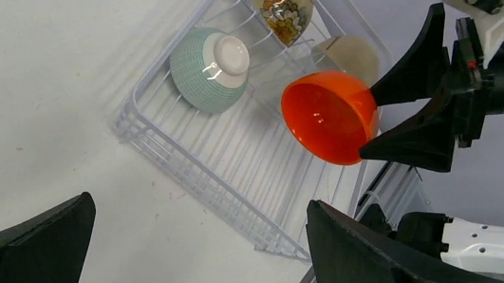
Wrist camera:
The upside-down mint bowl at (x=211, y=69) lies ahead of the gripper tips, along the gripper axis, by 280 mm.
